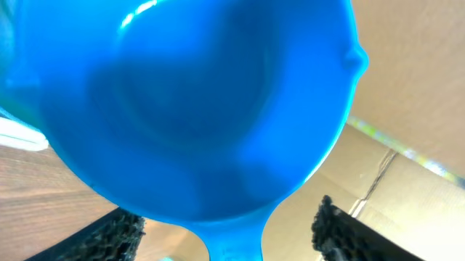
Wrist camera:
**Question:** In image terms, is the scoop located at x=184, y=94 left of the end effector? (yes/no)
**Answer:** Yes.

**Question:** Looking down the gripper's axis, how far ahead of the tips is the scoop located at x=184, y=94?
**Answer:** 31 millimeters.

